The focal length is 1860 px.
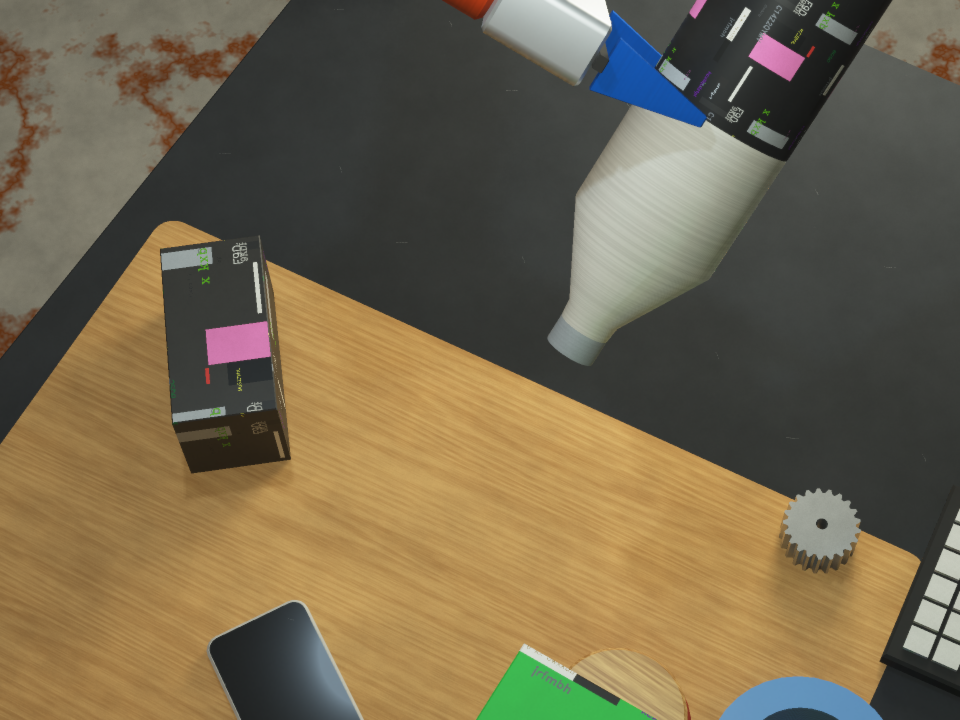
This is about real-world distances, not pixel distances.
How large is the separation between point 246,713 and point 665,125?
45.3cm

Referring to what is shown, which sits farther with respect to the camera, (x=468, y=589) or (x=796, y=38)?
(x=468, y=589)

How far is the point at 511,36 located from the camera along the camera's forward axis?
0.948m

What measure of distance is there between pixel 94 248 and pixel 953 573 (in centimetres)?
63.2

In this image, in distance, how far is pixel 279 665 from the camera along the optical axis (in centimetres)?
116.8

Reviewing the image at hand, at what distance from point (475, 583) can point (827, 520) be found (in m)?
0.229

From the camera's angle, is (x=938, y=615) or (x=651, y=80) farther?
(x=938, y=615)

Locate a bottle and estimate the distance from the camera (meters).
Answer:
(708, 172), 0.980 meters

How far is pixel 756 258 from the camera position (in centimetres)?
131.0

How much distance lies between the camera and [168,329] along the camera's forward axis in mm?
1208

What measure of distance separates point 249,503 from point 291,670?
12.3cm

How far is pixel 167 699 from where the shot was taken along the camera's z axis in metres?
1.168

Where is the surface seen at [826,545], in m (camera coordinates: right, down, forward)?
(0.219, 0.117, 1.179)

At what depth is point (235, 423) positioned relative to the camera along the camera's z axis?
1187 millimetres

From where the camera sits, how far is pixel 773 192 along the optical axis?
1.336 metres

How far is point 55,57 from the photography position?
2.470 meters

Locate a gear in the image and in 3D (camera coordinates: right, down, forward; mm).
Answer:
[819, 531], at (216, 109, 1184)

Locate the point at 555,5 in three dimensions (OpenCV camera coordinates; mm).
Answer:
(38, -179, 942)

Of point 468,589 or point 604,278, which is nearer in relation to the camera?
point 604,278
